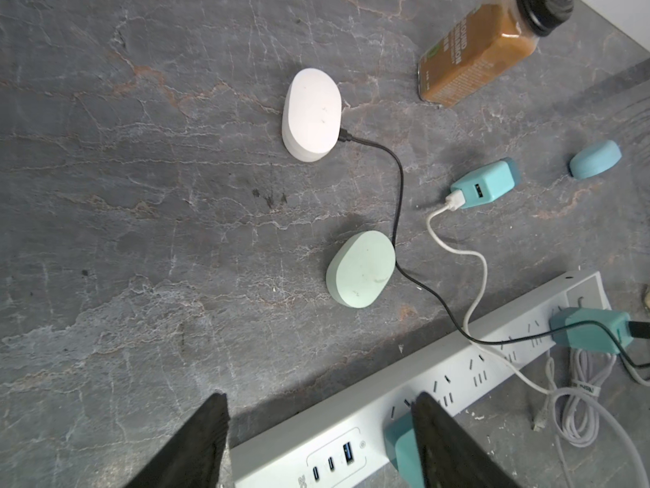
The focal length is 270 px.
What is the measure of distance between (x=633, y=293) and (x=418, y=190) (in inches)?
16.95

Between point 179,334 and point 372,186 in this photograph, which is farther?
point 372,186

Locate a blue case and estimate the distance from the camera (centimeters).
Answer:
(595,159), 34.8 centimeters

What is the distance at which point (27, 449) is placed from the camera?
0.138 metres

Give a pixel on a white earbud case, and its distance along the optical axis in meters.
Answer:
(311, 114), 0.192 meters

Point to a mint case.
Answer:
(362, 269)

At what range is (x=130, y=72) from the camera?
0.170m

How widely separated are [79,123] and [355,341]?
0.229 m

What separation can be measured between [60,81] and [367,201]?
0.213 metres

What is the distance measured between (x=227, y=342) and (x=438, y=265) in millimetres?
199

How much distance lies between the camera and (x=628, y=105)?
1.539 feet

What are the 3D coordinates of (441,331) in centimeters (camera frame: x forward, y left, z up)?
(26.0, -11.0, -7.7)

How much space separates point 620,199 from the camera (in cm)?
43.1

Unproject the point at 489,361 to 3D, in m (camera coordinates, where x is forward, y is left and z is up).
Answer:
(0.239, -0.143, -0.096)

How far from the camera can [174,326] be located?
16.9 cm

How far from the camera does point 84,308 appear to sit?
5.97 inches

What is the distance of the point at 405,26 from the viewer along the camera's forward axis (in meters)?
0.272

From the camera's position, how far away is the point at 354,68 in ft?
0.796

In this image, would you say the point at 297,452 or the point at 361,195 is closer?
the point at 297,452
